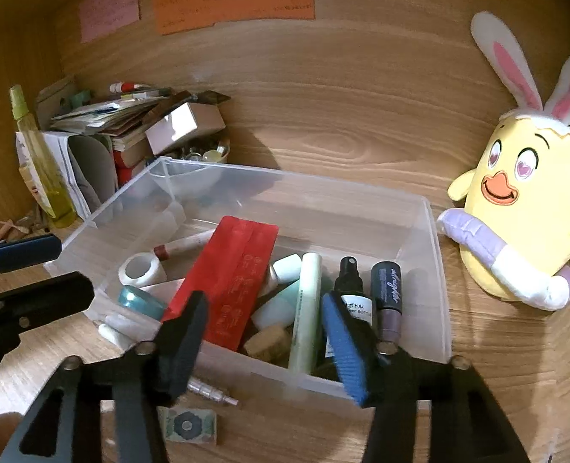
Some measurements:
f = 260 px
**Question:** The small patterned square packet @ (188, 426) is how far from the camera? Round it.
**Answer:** Approximately 5 in.

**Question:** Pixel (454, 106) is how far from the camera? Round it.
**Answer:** Approximately 9 in.

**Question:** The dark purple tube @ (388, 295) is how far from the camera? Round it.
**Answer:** Approximately 7 in.

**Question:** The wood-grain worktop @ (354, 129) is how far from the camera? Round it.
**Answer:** Approximately 11 in.

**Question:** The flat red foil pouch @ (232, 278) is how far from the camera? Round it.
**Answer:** Approximately 8 in.

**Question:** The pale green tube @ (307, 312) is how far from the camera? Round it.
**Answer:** Approximately 7 in.

